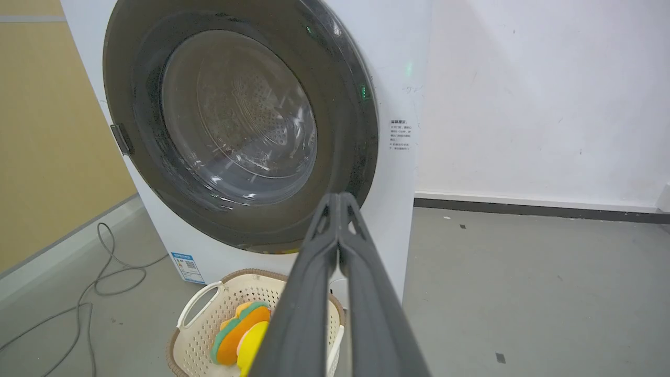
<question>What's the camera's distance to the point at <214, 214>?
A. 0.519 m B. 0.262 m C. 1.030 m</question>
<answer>A</answer>
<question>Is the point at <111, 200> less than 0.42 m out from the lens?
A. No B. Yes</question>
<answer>A</answer>
